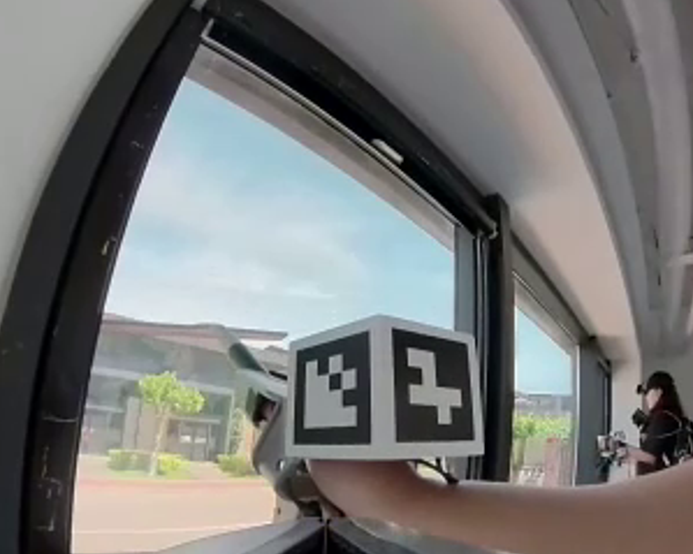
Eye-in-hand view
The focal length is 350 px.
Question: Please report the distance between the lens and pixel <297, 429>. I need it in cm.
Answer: 16.4 centimetres

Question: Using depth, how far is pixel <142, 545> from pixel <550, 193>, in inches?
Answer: 47.1 inches

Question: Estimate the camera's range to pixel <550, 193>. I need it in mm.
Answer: 950 millimetres

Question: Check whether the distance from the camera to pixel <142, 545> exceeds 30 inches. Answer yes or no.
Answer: no

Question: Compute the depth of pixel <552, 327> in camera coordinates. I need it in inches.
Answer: 62.1 inches

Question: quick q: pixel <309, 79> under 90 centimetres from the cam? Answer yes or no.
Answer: yes

